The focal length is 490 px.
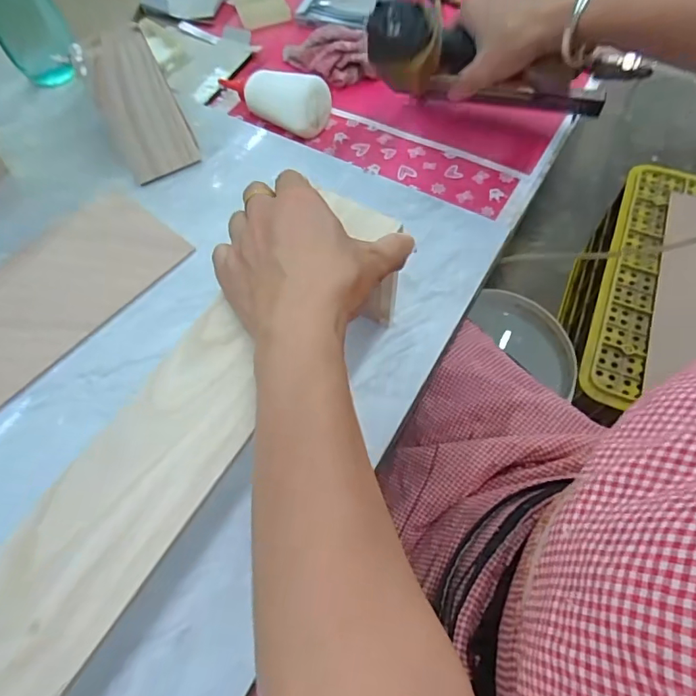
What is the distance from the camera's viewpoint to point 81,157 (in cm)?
57.5

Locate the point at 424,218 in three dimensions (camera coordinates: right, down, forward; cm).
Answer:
(7.9, -13.4, 50.9)

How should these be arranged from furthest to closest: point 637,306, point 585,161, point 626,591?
point 585,161 → point 637,306 → point 626,591

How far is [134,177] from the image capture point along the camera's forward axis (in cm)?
54.4

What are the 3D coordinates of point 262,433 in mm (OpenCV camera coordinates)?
(-36, 37, 211)

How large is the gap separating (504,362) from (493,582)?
0.841ft

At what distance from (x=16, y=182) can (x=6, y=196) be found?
22 mm

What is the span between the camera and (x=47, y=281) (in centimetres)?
48.5

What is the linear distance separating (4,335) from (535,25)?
52.7cm

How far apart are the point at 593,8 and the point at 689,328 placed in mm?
858

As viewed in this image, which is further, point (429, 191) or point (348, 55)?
point (348, 55)

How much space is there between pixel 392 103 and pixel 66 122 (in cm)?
40.1

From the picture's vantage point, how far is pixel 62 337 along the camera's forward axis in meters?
0.449

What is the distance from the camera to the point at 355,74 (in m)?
0.638

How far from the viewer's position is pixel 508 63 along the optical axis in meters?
0.432

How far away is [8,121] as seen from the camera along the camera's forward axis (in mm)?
604

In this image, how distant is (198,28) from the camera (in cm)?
72.0

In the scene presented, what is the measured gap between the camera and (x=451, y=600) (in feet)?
1.119

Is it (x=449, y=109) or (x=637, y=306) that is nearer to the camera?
(x=449, y=109)

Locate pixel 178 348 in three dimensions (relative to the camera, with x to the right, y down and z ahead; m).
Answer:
(-0.102, 0.001, 0.298)

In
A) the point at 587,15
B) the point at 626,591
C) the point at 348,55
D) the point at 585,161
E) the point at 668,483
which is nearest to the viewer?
the point at 626,591

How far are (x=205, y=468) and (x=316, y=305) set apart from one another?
106 mm

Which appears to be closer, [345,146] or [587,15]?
[587,15]
